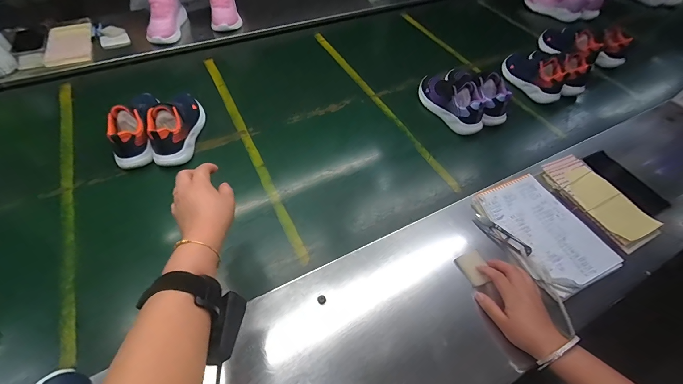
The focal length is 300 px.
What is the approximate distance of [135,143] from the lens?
0.59 metres

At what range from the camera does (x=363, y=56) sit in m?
1.32

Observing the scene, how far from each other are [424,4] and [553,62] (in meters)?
0.74

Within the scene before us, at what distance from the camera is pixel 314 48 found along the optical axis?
2.971ft

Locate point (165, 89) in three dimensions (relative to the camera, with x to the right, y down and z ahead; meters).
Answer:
(-0.553, -0.322, 0.939)

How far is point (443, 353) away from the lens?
16.67 inches

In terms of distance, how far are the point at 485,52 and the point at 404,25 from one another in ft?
1.24

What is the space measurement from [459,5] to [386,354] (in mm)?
1310

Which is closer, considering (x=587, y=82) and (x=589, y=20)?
(x=587, y=82)

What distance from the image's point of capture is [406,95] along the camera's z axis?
84.6cm

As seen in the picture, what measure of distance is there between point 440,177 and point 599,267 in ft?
0.99

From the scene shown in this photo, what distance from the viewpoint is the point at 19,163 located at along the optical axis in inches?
33.01

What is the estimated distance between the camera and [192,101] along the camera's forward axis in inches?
27.52

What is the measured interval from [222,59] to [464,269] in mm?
936

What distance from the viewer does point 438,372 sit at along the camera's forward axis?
411mm

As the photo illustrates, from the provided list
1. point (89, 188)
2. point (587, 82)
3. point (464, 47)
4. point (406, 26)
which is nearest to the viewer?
point (89, 188)

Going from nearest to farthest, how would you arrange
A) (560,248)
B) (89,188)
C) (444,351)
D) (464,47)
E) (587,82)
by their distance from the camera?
1. (444,351)
2. (560,248)
3. (89,188)
4. (587,82)
5. (464,47)

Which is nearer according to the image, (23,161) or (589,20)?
(23,161)

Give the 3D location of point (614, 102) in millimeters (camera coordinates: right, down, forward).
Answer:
(743, -244, 813)

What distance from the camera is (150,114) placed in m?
0.60

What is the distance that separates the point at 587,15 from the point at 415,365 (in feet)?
4.45

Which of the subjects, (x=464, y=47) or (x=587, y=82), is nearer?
(x=587, y=82)

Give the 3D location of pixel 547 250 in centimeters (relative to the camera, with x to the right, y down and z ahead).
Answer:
(35.2, 10.1, 51.3)
